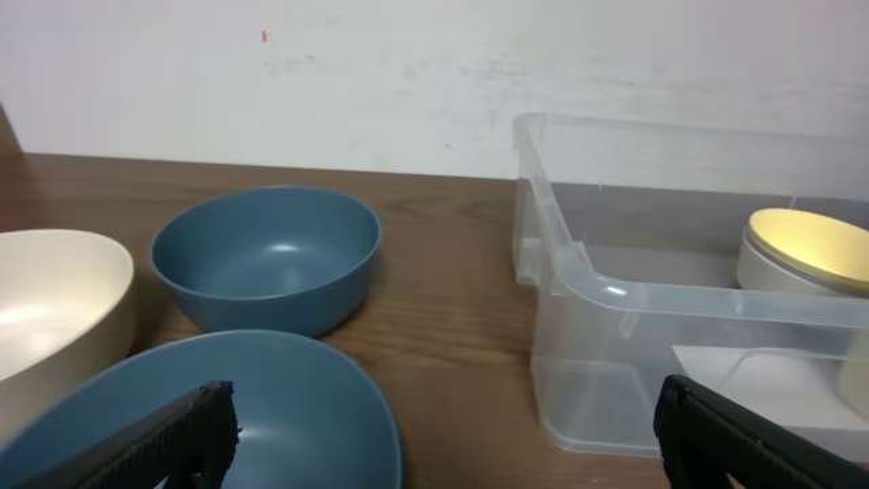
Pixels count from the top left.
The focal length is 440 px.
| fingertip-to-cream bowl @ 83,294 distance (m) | 0.35 |
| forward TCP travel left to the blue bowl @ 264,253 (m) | 0.29 |
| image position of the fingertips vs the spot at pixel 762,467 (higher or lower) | higher |
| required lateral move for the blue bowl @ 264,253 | left |
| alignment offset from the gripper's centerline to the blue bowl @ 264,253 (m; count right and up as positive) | [-0.16, -0.11] |
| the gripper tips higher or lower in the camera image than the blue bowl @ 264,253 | lower |
